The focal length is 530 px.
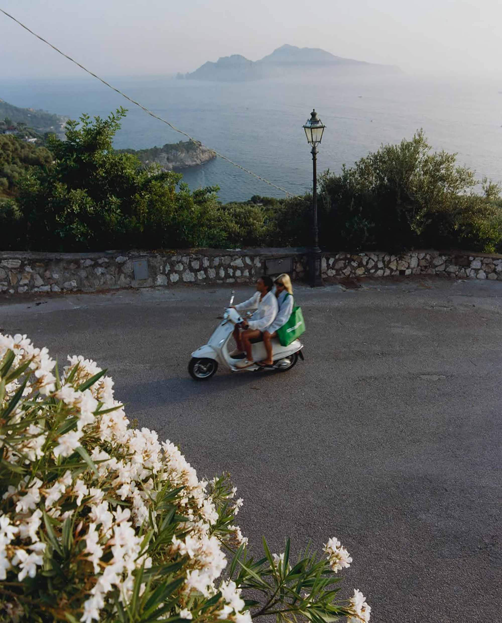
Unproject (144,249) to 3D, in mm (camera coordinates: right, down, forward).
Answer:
(-2182, -1272, 10797)

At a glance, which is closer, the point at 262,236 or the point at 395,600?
the point at 395,600

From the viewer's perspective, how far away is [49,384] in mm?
2160

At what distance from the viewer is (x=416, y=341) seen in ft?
28.9

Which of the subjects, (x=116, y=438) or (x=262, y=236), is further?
(x=262, y=236)

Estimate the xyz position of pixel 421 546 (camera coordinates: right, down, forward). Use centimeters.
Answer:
(155, 213, 480)

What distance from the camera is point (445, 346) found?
8.69 m

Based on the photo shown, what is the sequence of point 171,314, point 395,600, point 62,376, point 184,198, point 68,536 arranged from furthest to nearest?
point 184,198 → point 171,314 → point 62,376 → point 395,600 → point 68,536

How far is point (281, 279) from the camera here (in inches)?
290

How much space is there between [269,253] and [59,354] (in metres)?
4.76

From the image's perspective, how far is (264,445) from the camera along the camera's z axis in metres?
6.14

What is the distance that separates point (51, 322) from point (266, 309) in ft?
13.6

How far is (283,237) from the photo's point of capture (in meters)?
12.3

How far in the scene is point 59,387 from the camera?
2.33 metres

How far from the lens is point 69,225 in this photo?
10.6 meters

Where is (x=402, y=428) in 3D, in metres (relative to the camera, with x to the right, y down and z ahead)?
(1.89, 1.45, 6.58)

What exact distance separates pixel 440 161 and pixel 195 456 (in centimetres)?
901

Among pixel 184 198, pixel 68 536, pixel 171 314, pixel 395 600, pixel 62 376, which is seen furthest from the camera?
pixel 184 198

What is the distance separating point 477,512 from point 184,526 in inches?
152

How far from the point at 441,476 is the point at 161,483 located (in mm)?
4113

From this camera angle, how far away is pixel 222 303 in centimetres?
1006

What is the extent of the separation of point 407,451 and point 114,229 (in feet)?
23.6

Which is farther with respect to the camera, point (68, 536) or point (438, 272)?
point (438, 272)
